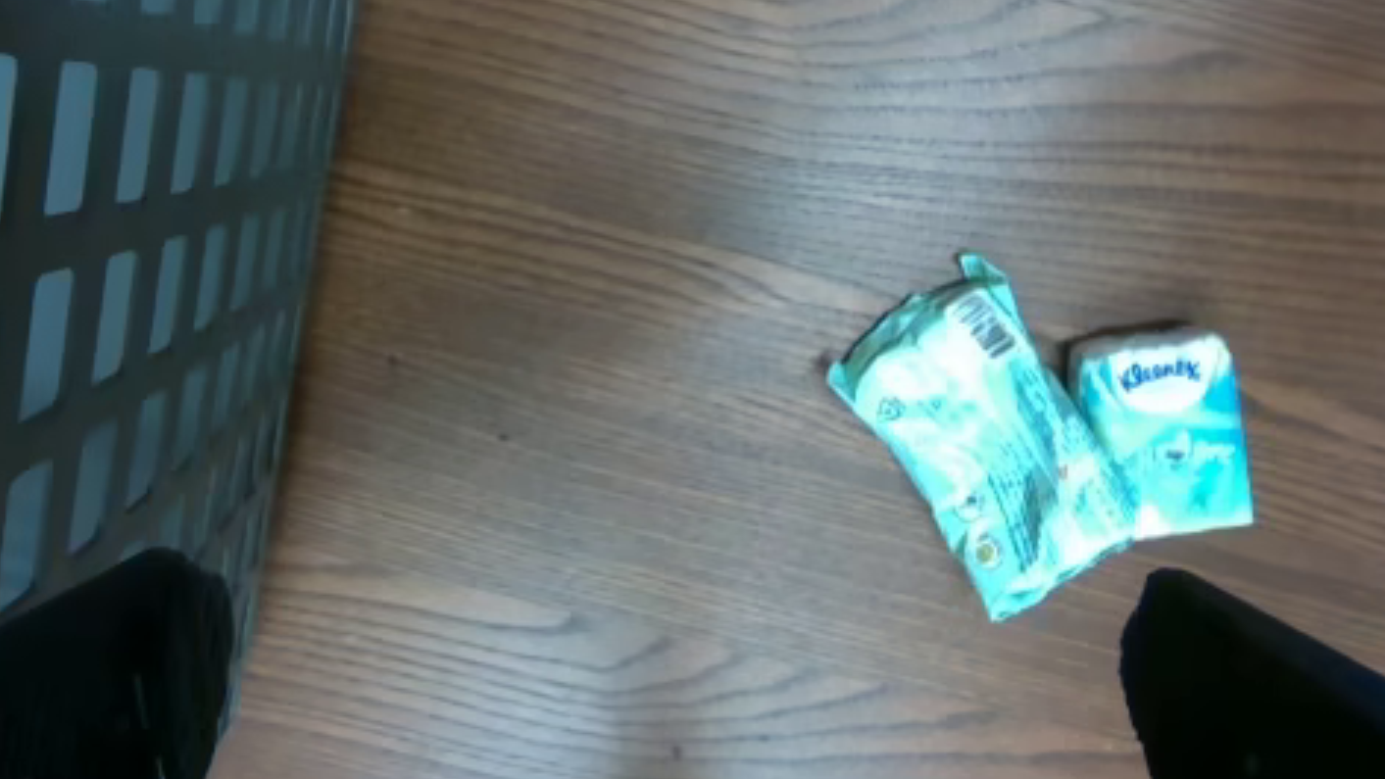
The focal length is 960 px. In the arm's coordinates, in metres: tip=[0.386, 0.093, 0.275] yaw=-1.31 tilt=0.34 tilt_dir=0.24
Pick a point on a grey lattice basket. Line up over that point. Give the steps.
Grey lattice basket: at (130, 24)
Going straight down, the gripper lands at: (663, 275)
Offset right in the image ~ -0.097 m
Offset up in the image ~ 0.068 m
Image right, in the arm's axes = (cos(yaw), sin(yaw)) = (cos(-1.31), sin(-1.31)) = (0.258, -0.966)
Image up, in the arm's axes = (-sin(yaw), cos(yaw)) = (0.966, 0.258)
Move = offset right * image right + offset up * image up = -0.097 * (0.258, -0.966) + 0.068 * (0.966, 0.258) = (0.041, 0.111) m
Goal = tip + move = (0.386, 0.093) + (0.041, 0.111) = (0.427, 0.204) m
Length of the move = sqrt(0.041**2 + 0.111**2) = 0.118 m
Lined up to begin with (within 0.02 m)? 0.118 >= 0.02, so no
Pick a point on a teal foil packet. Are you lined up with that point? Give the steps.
Teal foil packet: at (942, 377)
Going straight down, the gripper lands at: (663, 275)
Offset right in the image ~ 0.104 m
Offset up in the image ~ -0.035 m
Image right, in the arm's axes = (cos(yaw), sin(yaw)) = (cos(-1.31), sin(-1.31)) = (0.258, -0.966)
Image up, in the arm's axes = (-sin(yaw), cos(yaw)) = (0.966, 0.258)
Move = offset right * image right + offset up * image up = 0.104 * (0.258, -0.966) + (-0.035) * (0.966, 0.258) = (-0.007, -0.109) m
Goal = tip + move = (0.386, 0.093) + (-0.007, -0.109) = (0.379, -0.016) m
Length of the move = sqrt((-0.007)**2 + (-0.109)**2) = 0.109 m
Lined up (within 0.02 m)? 0.109 >= 0.02, so no
